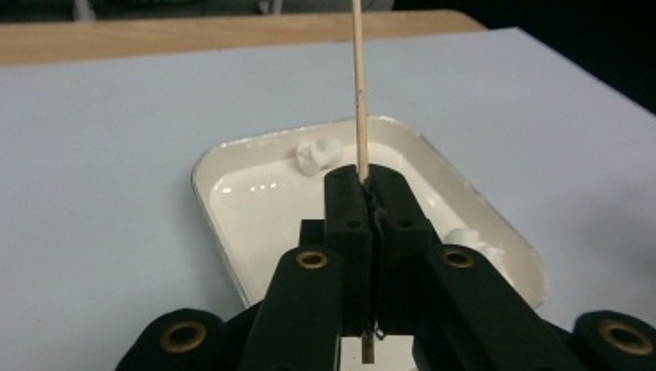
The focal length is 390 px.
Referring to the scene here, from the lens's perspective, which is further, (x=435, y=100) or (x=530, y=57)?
(x=530, y=57)

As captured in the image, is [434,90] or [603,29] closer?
[434,90]

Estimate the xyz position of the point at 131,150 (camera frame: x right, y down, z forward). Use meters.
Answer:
(-0.114, -0.020, 0.221)

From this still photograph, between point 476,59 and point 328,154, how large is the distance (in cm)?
25.7

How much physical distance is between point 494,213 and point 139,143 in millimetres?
210

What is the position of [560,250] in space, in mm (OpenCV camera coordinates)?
(144, 41, 240)

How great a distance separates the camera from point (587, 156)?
1.064 ft

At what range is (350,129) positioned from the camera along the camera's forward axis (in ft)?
0.839

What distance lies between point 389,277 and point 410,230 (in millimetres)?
10

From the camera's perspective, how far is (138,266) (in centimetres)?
17.4

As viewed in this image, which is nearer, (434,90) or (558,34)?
(434,90)

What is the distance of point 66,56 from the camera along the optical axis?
0.985 ft

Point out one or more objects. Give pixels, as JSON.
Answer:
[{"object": "metal tray", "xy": [214, 206]}]

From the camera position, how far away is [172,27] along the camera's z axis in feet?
1.190

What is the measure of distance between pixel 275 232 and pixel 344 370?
2.94 inches

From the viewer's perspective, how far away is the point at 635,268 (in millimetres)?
243

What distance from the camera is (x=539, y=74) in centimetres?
42.0

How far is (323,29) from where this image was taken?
1.404 feet
